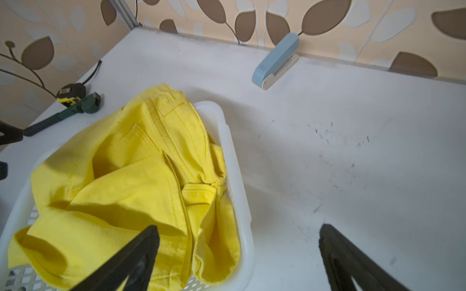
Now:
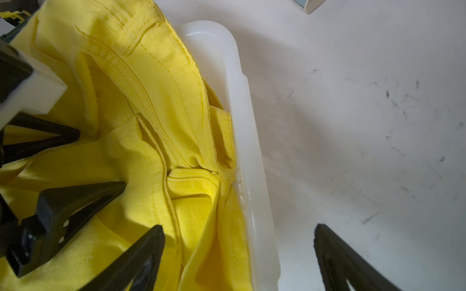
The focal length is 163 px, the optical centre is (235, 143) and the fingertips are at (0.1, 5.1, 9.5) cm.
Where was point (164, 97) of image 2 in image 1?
[182, 141]
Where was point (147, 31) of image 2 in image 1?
[179, 105]
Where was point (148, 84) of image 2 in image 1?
[172, 134]
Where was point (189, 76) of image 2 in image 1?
[198, 127]
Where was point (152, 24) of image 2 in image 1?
[182, 102]
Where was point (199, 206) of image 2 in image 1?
[203, 209]
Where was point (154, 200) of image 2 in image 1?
[174, 204]
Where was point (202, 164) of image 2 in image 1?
[204, 179]
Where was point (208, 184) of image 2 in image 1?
[208, 194]
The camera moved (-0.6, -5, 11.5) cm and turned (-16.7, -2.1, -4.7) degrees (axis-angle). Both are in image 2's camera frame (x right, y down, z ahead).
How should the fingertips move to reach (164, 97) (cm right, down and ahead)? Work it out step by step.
Match in image 1: (182, 141)
Lens distortion: small, but non-square pixels can throw off triangulation
Estimated depth: about 16.9 cm
Right of the camera: about -7.4 cm
Down from the camera: about -4.5 cm
Offset = (right, down, depth) - fingertips = (-7.4, -4.5, 16.9) - (0.1, 5.1, 9.5) = (-7.5, -9.6, 7.4) cm
Is that point where the fingertips would close? no
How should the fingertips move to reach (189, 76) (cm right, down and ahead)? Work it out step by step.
Match in image 1: (198, 127)
Lens distortion: small
Without the rotation = (198, 127) rotated by (16.7, 2.1, 4.7) degrees = (205, 73)
Shift in x = 205 - 189 = 16 px
Pixels from centre = 205 - 235 = -30 px
Depth = (focal length * move right - pixels from centre * move ahead) / shift = (163 * (-0.6) - (-30) * 11.5) / 16 = (-97.8 - (-345)) / 16 = 247.2 / 16 = 15.4 cm
Right of the camera: about -4.3 cm
Down from the camera: about -5.9 cm
Offset = (right, down, depth) - fingertips = (-4.3, -5.9, 15.4) - (0.1, 5.1, 9.5) = (-4.4, -11.0, 5.9) cm
Is that point where the fingertips would close? no
